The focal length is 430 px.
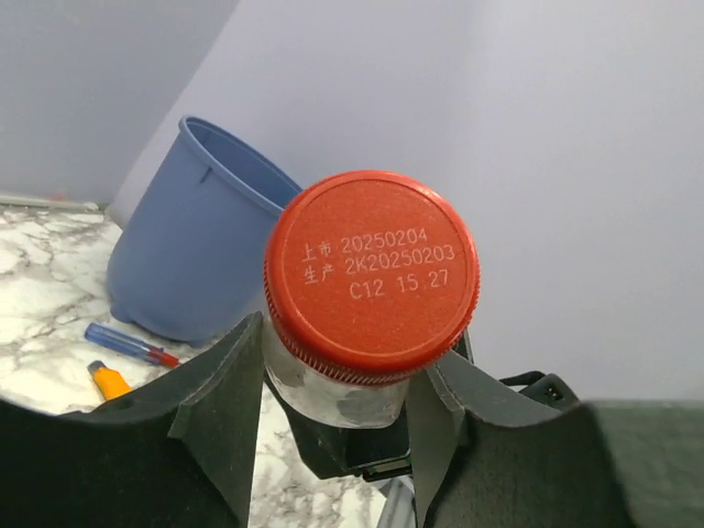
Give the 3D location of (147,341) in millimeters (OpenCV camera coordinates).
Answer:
(-294, 102, 606)

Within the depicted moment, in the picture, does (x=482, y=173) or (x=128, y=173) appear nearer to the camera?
(x=482, y=173)

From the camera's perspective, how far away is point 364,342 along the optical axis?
8.0 cm

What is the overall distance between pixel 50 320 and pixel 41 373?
86mm

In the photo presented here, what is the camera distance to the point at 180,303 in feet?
1.939

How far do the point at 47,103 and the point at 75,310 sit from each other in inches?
11.90

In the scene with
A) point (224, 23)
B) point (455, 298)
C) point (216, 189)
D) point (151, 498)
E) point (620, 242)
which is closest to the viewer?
point (151, 498)

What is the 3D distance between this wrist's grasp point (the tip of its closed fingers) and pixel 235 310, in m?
0.539

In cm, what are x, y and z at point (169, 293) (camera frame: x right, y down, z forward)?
(-25.1, 3.2, 58.0)

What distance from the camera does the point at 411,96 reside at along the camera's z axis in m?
0.676

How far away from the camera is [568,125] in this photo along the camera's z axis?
616mm

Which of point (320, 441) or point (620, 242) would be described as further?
point (620, 242)

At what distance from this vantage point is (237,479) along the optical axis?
0.336 ft

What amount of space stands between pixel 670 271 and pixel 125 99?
2.856 feet

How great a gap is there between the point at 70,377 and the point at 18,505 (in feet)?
1.739

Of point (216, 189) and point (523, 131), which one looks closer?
point (216, 189)

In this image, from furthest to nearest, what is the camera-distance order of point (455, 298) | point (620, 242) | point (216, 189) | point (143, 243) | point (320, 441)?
point (620, 242)
point (143, 243)
point (216, 189)
point (320, 441)
point (455, 298)

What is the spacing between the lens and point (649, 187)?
1.944 feet

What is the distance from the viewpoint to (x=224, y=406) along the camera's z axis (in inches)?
3.65

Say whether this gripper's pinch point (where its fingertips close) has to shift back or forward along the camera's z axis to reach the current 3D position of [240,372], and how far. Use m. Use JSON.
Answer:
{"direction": "back", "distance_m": 0.044}

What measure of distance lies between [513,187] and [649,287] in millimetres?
236

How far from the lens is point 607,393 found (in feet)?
2.066

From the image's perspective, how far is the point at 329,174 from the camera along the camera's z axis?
0.725 meters

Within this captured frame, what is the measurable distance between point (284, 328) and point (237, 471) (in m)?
0.045

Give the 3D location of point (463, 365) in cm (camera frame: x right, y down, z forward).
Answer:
(2.4, 2.2, 9.7)

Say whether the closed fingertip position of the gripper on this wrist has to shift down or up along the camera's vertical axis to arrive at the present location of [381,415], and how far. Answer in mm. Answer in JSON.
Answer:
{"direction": "down", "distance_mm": 25}

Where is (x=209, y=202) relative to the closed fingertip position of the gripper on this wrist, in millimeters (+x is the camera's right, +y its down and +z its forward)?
(-173, -100, 380)
